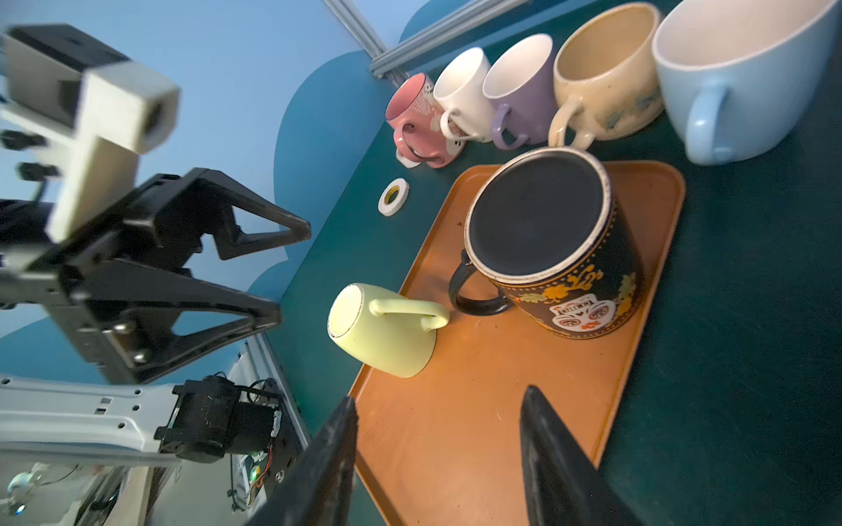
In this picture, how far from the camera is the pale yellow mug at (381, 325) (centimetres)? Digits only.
29.5
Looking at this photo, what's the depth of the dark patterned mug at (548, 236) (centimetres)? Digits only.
18.4
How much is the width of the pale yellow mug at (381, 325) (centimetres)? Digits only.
7.9
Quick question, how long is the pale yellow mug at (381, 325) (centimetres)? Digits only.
12.1
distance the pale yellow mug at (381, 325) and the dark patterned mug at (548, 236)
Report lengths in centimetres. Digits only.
18.1
